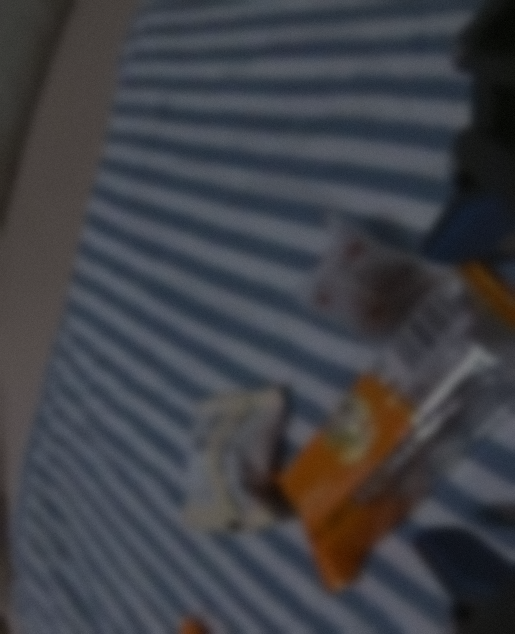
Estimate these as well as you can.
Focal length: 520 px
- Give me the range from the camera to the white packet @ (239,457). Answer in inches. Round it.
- 9 inches.
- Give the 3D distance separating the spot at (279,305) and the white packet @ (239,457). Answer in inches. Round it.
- 3 inches.
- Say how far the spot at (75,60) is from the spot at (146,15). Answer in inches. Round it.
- 8 inches.
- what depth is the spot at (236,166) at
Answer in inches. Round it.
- 11 inches.
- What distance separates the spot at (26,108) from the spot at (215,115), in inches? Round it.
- 18 inches.
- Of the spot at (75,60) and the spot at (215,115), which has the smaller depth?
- The spot at (215,115).
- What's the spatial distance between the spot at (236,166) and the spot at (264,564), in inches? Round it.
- 8 inches.
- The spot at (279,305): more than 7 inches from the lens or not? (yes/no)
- Yes.
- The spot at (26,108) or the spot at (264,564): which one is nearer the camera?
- The spot at (264,564).
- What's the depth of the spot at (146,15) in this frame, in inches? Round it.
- 14 inches.
